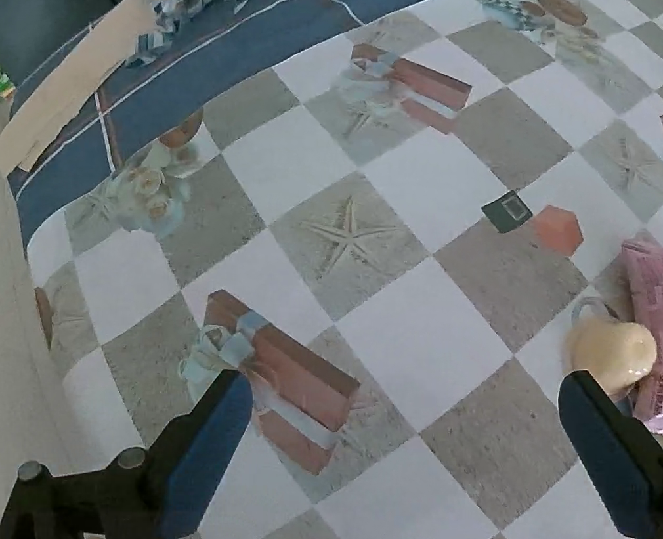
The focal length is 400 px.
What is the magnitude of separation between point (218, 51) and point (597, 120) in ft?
0.97

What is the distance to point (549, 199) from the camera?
8.19 inches

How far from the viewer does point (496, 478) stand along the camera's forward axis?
0.535 ft

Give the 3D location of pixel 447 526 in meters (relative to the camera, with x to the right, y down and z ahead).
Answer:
(0.050, 0.123, 0.159)

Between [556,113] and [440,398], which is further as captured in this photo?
[556,113]

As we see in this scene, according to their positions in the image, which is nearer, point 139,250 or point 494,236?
point 494,236

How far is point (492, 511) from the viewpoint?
15.7 centimetres

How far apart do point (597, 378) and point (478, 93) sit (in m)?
0.20

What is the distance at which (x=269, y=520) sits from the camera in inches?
6.67

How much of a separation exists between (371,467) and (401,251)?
0.364 ft

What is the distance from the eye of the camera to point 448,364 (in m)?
0.19

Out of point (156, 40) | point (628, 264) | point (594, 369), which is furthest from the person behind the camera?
point (156, 40)

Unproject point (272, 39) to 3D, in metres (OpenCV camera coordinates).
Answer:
(-0.054, -0.181, 0.283)

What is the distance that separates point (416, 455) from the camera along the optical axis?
173mm

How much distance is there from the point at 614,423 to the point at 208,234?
0.22m

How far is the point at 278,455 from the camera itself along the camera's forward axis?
0.18 meters

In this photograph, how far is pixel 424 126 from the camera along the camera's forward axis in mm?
235

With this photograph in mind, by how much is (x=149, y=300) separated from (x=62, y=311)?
74 millimetres

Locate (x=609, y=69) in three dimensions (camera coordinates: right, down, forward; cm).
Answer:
(21.8, -16.6, 23.9)

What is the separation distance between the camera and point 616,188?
204mm

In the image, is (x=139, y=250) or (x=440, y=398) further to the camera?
(x=139, y=250)

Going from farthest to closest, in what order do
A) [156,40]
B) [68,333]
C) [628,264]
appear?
[156,40], [68,333], [628,264]

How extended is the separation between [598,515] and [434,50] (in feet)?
1.05
